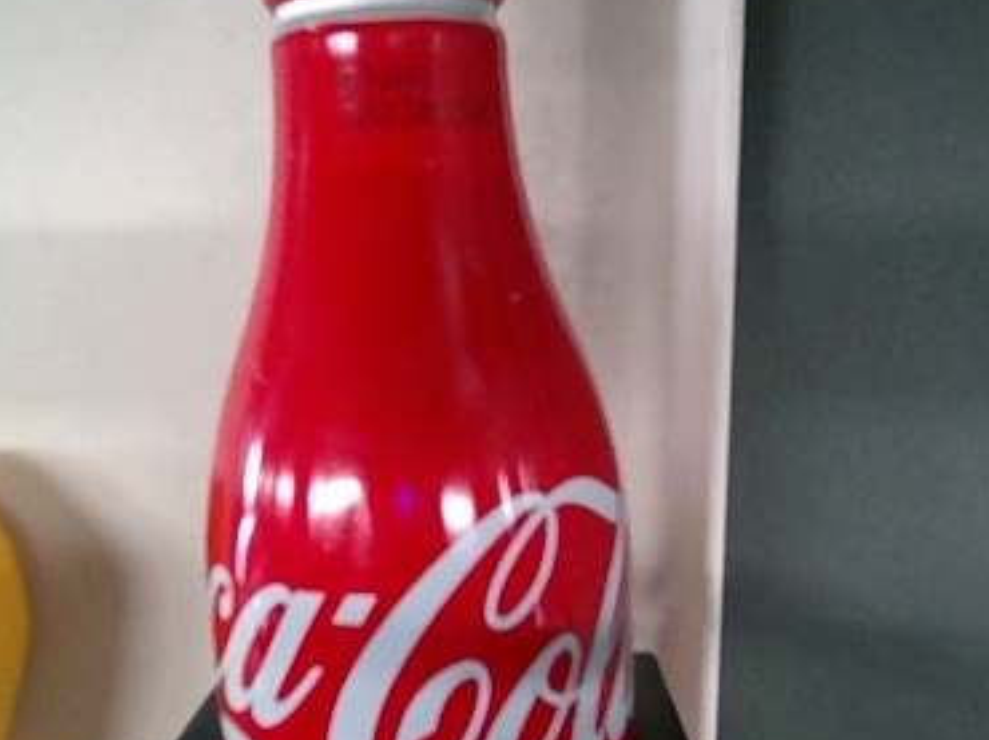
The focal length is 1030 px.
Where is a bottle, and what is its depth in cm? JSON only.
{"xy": [418, 546], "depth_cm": 10.1}
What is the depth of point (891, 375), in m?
0.171
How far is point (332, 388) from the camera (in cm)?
10.4
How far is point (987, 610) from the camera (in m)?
0.176
